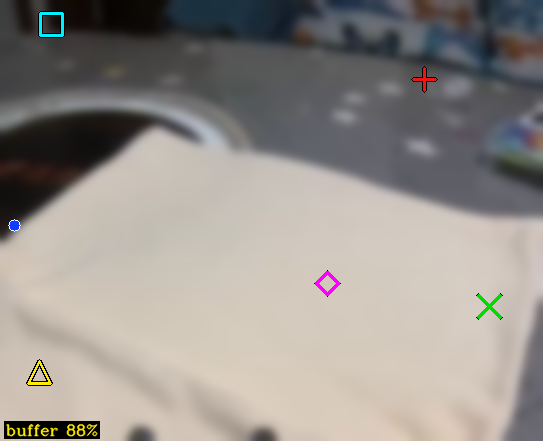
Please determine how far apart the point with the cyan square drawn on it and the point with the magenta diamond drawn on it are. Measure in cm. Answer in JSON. {"answer_cm": 258.5}
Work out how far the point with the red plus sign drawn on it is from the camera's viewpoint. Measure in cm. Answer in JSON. {"answer_cm": 53.9}
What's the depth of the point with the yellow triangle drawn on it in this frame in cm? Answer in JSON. {"answer_cm": 21.0}
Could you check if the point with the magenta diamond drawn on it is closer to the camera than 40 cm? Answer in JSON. {"answer": true}
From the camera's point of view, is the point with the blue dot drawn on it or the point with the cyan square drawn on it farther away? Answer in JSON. {"answer": "point with the cyan square drawn on it"}
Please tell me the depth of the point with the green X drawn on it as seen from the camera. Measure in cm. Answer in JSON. {"answer_cm": 24.8}
